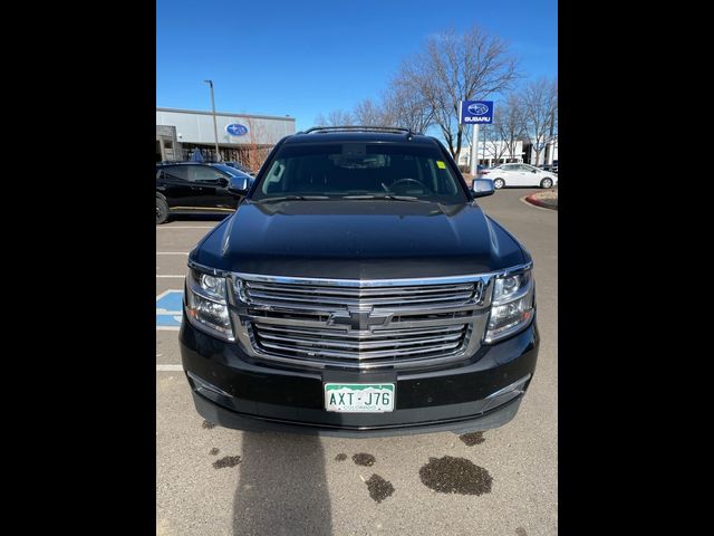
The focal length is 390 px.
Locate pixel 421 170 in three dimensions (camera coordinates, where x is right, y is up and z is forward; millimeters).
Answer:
(542, 825, 3277)

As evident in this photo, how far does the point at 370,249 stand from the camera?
179 cm

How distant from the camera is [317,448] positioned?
2.29m

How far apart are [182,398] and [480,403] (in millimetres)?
2128

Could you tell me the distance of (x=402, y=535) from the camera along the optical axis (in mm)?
1768

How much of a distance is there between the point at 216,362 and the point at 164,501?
2.68ft

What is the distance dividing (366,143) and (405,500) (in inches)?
105

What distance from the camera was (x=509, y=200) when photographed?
17938 millimetres

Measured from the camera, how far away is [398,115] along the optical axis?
33.1 metres

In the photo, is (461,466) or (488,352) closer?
(488,352)

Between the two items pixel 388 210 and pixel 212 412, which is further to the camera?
pixel 388 210

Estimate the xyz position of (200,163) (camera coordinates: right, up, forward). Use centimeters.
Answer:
(-426, 284, 1054)

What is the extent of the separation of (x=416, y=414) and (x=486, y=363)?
40 centimetres

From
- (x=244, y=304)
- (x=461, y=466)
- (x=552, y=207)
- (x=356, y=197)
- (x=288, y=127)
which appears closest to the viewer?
(x=244, y=304)

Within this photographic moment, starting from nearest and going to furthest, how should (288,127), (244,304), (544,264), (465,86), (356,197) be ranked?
(244,304)
(356,197)
(544,264)
(465,86)
(288,127)

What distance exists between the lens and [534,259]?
22.2 feet

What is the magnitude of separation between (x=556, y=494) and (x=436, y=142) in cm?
290

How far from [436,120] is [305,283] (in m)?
33.8

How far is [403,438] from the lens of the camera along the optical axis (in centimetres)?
238

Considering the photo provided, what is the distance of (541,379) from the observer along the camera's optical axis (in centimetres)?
306

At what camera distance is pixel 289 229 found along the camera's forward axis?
2.07 m

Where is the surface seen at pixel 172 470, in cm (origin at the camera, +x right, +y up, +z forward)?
(-102, -112, 215)

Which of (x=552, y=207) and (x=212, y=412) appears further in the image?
(x=552, y=207)
